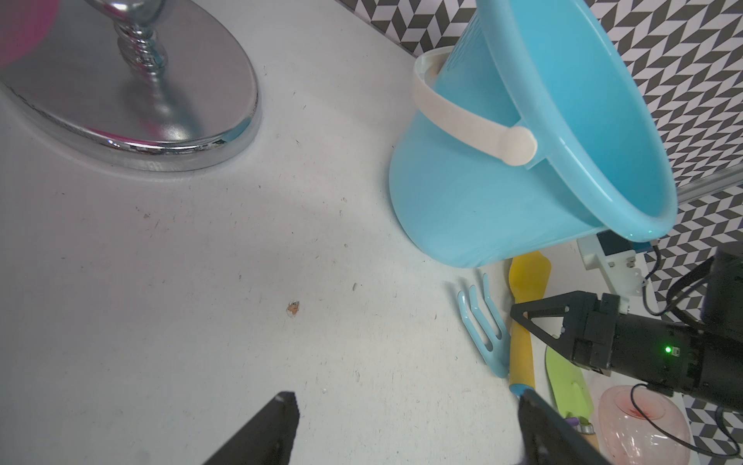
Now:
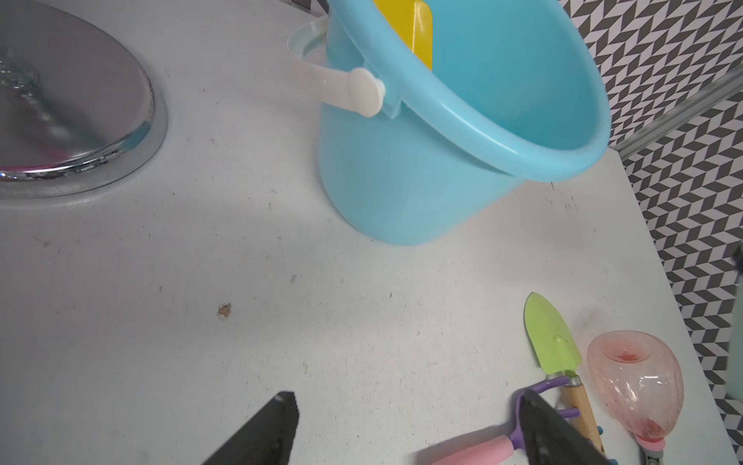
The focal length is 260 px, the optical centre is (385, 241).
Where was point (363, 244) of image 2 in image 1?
[416, 264]
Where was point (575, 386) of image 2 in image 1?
[588, 434]
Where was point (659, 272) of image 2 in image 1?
hidden
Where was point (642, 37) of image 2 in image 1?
[674, 118]
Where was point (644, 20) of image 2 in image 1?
[679, 104]
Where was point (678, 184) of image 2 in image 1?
[684, 254]
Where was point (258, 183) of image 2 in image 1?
[331, 189]
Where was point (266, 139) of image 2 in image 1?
[341, 148]
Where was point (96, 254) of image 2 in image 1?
[188, 232]
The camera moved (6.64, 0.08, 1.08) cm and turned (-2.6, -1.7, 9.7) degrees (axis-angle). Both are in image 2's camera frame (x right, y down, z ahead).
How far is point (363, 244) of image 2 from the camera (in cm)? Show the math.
Match in image 1: (416, 264)
Lens distortion: small
With the camera's turn undone = (416, 264) rotated by (2.6, 1.7, -9.7) degrees = (426, 246)
Shift in x = 426 - 363 = 63 px
Pixels from centre = 426 - 385 = 41 px
Depth = (focal length * move right - pixels from centre * move ahead) / shift = (260 * 6.64 - 41 * 1.08) / 63 = (1726.4 - 44.28) / 63 = 1682.12 / 63 = 26.7 cm
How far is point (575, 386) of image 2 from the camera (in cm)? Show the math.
Match in image 1: (588, 434)
Lens distortion: small, but non-square pixels can throw off triangulation
Depth by eye ≈ 31.2 cm
